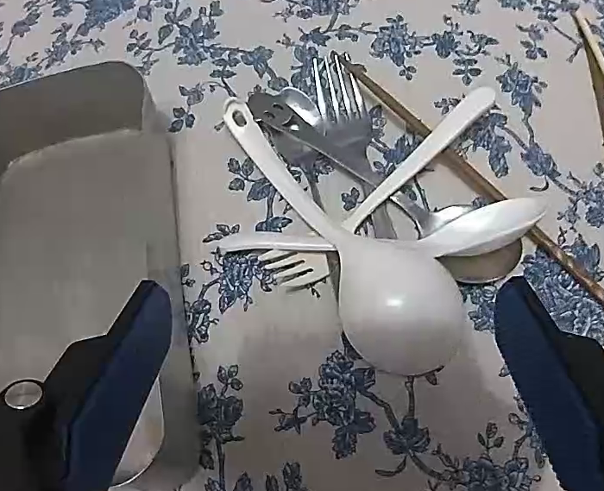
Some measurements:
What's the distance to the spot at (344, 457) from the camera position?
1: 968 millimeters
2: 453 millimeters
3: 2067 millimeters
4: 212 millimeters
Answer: 4
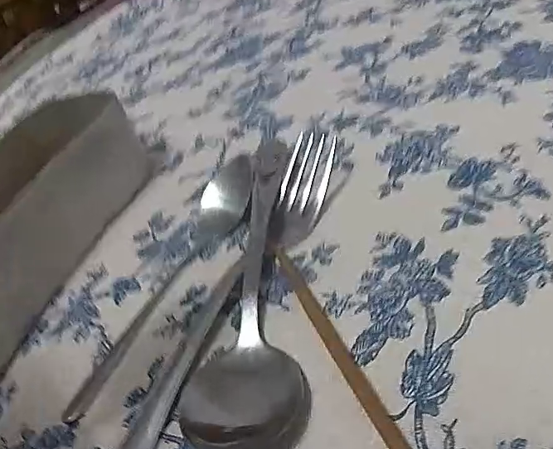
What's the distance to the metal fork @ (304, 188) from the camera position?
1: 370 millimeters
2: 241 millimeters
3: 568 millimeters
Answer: 2
